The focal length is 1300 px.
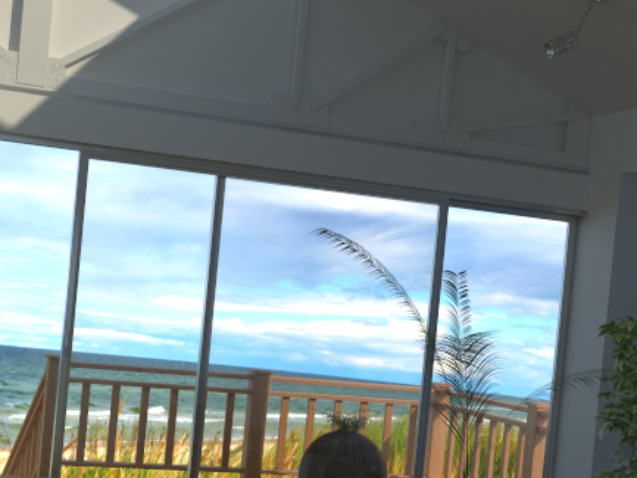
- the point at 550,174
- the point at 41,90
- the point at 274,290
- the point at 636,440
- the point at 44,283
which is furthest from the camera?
the point at 44,283

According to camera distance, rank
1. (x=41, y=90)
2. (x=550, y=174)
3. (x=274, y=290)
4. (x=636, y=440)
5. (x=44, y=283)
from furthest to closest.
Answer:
(x=44, y=283) → (x=550, y=174) → (x=274, y=290) → (x=41, y=90) → (x=636, y=440)

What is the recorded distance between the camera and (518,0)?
6.62 meters

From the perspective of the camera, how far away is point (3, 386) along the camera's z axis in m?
12.9

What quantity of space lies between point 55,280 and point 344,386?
6554 millimetres

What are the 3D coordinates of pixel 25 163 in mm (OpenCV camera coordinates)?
(-2878, -730, 12993)

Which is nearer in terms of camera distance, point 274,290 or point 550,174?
point 274,290

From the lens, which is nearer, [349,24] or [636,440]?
[636,440]

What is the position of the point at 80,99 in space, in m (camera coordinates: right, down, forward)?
(-1.19, -0.70, 6.64)

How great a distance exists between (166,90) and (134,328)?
4.06ft

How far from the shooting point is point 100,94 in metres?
6.63

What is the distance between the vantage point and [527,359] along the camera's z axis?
755 cm

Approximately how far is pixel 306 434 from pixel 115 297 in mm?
1278

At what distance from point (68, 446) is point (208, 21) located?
90.6 inches

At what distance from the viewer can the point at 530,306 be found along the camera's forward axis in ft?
24.8

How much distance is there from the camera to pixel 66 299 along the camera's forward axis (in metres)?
6.55

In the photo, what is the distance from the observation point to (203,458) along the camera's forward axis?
268 inches

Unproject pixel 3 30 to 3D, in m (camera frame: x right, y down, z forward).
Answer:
(-1.54, -1.02, 6.52)

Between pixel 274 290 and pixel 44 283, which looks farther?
pixel 44 283

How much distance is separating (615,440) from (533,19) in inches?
93.6

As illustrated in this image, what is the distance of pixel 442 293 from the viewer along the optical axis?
7358 mm

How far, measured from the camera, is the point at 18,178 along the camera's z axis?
511 inches

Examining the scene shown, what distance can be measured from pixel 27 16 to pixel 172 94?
0.80m
